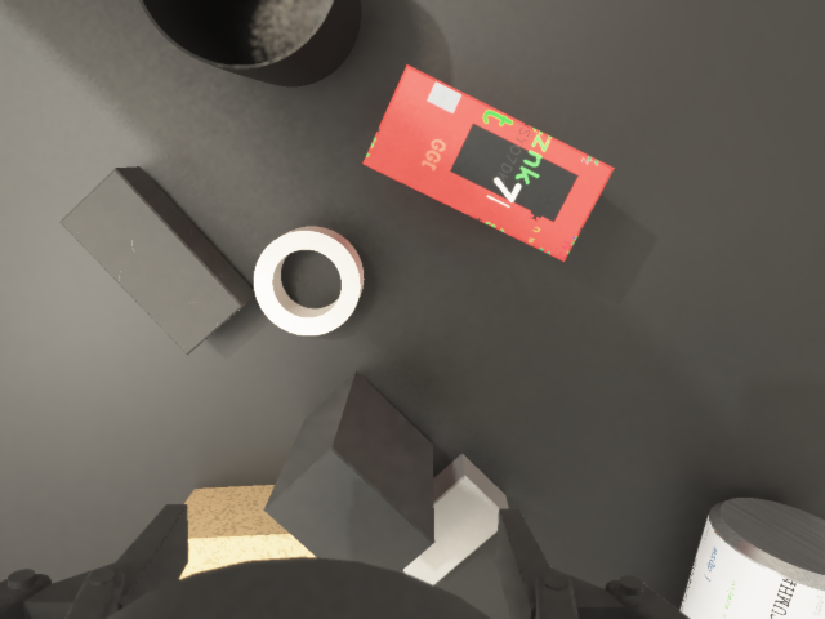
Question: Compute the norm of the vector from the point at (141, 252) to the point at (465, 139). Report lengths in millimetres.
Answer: 163 mm

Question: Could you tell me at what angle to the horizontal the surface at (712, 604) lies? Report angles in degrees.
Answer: 72°

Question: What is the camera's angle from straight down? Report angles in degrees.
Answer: 13°

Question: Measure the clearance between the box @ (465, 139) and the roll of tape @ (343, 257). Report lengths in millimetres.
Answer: 41 mm

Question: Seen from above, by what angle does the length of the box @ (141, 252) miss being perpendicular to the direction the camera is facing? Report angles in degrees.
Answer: 49°

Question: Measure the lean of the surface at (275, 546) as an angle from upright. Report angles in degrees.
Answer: 90°

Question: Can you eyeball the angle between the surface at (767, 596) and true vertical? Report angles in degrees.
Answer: 50°

